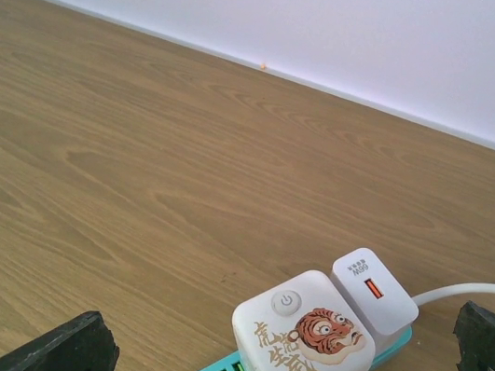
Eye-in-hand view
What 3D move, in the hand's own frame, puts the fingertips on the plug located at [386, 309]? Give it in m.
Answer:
0.055m to the right, 0.064m down, 0.079m forward
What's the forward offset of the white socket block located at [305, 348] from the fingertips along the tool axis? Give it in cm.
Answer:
about 5.2cm
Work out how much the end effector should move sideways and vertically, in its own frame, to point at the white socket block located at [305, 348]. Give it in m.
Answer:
0.010m to the right, 0.063m down
